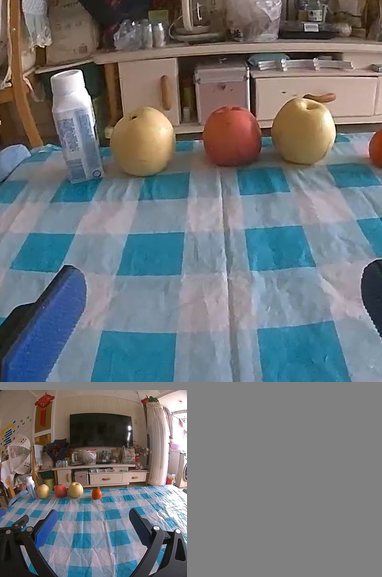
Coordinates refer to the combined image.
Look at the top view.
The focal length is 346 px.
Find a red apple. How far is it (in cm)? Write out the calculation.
Location: (232, 136)
Endpoints: (232, 106), (232, 167)
Size in the image = 167 - 106 = 61 px
True size ≈ 7.3 cm
Depth = focal length × true size / size in the image = 346 × 7.3 / 61 = 41.4 cm
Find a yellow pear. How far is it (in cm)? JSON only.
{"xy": [143, 141], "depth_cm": 38.6}
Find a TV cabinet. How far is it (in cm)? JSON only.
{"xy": [285, 84], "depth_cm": 137.6}
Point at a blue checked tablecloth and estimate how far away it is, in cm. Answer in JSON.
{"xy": [229, 253], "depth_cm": 29.1}
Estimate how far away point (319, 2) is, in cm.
142.1
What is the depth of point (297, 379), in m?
0.183
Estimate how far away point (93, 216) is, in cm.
34.5
